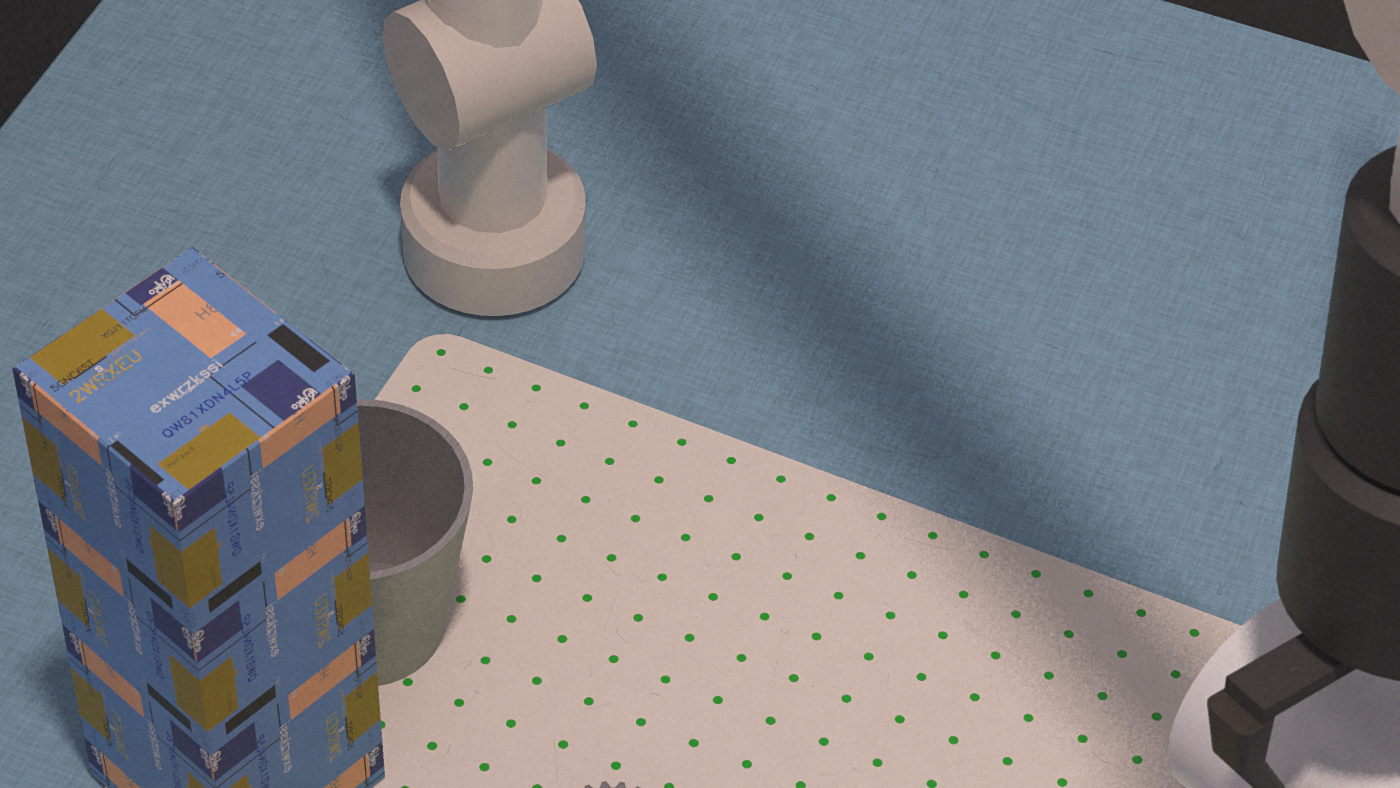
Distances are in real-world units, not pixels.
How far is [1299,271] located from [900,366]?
0.561 feet

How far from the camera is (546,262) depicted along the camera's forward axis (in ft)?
4.190

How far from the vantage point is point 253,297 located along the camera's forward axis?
1005 mm

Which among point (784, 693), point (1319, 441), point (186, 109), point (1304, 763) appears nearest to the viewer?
point (1319, 441)

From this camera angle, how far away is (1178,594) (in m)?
1.216

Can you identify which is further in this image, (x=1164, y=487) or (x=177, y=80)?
(x=177, y=80)

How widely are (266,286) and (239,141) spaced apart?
0.082m

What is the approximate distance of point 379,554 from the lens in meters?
1.203

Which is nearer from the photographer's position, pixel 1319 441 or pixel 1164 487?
pixel 1319 441

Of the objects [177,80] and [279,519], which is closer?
[279,519]

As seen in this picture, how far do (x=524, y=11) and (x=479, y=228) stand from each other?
0.108 m

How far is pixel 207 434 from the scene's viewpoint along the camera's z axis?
969 mm

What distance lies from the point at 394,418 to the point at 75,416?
7.96 inches

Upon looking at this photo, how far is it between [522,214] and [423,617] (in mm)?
195

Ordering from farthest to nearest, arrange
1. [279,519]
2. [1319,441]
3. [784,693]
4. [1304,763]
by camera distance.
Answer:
[784,693]
[279,519]
[1304,763]
[1319,441]

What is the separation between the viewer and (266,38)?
1393 millimetres

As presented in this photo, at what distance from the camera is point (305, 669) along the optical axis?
1.064m

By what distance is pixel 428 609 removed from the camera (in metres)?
1.147

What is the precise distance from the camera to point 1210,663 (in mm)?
911

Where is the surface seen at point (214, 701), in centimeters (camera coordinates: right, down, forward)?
(-15.1, 9.6, 103.2)

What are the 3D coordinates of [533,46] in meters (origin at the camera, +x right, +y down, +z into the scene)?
(-0.061, -0.127, 1.211)

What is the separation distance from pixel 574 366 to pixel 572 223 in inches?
2.19

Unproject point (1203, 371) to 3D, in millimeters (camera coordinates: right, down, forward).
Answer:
(196, -9, 1287)
